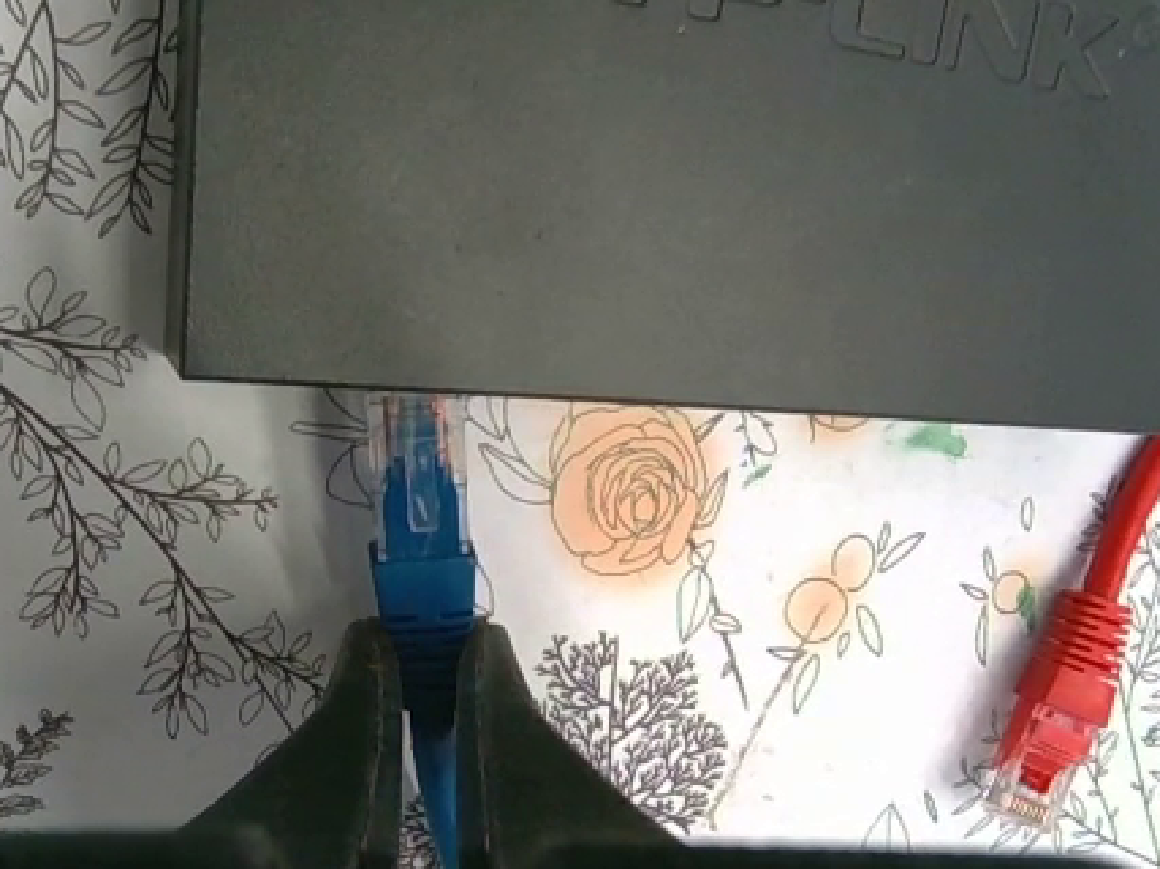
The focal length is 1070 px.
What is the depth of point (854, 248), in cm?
13.3
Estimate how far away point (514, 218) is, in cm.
11.9
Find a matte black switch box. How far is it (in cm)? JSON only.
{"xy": [835, 131], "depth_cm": 12.8}
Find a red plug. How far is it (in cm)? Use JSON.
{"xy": [1063, 691], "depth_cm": 18.6}
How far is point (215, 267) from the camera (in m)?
0.112
